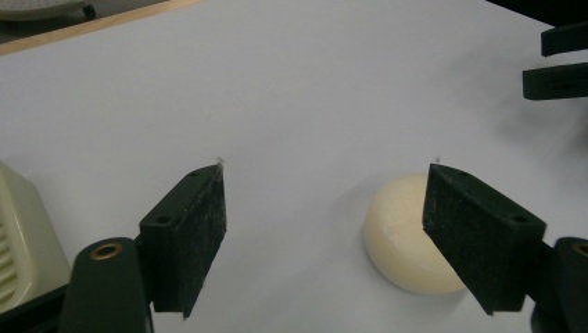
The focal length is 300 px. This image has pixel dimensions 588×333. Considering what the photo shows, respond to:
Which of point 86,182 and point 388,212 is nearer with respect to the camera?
point 388,212

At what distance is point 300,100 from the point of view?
26.8 centimetres

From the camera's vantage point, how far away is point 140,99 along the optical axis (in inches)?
10.41

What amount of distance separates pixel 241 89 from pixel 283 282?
0.177 metres

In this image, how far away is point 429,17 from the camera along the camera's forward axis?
1.223 feet

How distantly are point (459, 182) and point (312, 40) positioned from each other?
285 mm

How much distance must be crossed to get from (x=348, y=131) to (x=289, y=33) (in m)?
0.161

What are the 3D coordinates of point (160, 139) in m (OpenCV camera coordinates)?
(-0.105, -0.021, 0.235)

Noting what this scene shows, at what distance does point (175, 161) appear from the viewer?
0.729ft

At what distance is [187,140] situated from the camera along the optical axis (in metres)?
0.235

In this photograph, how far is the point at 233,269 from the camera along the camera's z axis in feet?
0.572

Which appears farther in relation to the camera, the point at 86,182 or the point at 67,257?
the point at 86,182

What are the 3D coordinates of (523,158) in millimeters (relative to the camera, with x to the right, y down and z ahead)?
(180, -6, 234)

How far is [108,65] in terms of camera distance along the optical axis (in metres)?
0.294

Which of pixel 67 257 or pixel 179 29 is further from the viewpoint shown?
pixel 179 29

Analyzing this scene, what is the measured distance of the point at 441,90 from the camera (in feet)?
0.929

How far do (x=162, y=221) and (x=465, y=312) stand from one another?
0.170 metres

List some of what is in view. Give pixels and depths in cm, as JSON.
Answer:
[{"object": "ball", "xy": [405, 235], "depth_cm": 15.5}]
